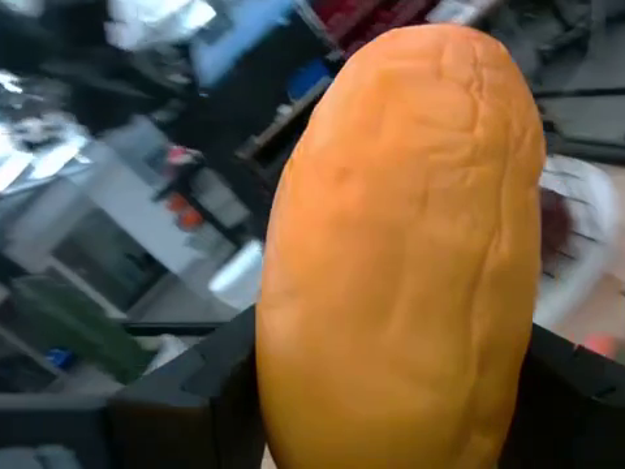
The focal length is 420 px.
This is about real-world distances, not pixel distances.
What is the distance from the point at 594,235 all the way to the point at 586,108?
2.322 meters

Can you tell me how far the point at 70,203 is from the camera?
524.1 centimetres

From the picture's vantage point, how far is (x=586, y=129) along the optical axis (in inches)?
81.88

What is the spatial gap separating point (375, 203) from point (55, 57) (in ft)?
1.282

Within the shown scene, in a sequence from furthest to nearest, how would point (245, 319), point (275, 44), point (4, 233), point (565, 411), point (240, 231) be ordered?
point (4, 233) > point (275, 44) > point (240, 231) > point (245, 319) > point (565, 411)

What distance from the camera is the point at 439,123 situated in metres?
0.071

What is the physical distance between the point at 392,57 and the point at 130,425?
0.072 metres

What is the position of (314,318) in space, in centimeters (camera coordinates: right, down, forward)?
(0.0, 1.4, 6.8)

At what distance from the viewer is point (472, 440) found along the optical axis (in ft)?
0.206

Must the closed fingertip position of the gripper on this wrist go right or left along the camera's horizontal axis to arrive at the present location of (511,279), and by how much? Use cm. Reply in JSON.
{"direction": "right", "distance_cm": 1.8}

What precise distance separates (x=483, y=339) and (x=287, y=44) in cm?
469.0

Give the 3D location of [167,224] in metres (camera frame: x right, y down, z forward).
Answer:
(-1.879, -0.127, 5.510)

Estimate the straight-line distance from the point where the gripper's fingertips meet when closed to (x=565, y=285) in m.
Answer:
0.334

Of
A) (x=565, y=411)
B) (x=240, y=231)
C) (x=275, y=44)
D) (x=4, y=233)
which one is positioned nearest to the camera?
(x=565, y=411)

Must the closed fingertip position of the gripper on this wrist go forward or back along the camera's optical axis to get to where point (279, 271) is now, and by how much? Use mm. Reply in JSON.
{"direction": "back", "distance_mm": 34}

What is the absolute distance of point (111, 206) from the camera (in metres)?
5.395

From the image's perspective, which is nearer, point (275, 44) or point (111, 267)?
point (275, 44)

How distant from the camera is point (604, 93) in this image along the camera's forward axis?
2.212 metres

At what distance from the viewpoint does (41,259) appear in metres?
5.123

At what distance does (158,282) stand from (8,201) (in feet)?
6.227

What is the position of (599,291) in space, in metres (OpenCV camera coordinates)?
(0.239, 0.047, 0.340)

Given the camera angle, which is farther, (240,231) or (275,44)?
(275,44)

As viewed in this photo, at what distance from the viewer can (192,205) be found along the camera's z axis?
2643mm

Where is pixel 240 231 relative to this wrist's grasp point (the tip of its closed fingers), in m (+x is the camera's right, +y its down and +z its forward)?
(-0.497, -0.041, 2.739)

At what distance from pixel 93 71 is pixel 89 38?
3.2 cm

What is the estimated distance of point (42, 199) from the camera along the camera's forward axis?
5116 millimetres

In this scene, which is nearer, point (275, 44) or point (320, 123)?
point (320, 123)
